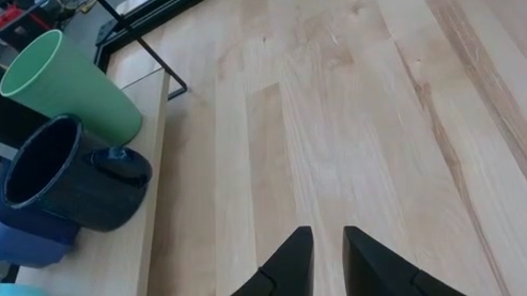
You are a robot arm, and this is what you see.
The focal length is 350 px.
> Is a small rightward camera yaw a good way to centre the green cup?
no
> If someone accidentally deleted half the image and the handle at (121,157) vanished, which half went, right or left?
left
